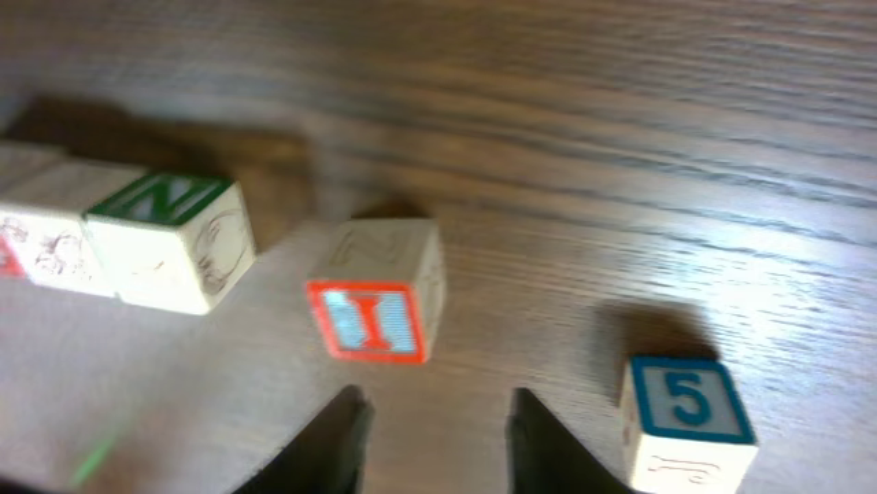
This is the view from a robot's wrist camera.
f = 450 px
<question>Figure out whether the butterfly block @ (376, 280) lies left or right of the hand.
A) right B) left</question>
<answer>B) left</answer>
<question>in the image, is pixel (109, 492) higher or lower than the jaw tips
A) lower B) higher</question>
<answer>A) lower</answer>
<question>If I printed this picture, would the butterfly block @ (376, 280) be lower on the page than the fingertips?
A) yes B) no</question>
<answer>B) no</answer>
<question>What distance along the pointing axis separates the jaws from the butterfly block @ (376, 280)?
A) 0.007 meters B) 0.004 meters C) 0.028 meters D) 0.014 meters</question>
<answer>C) 0.028 meters</answer>
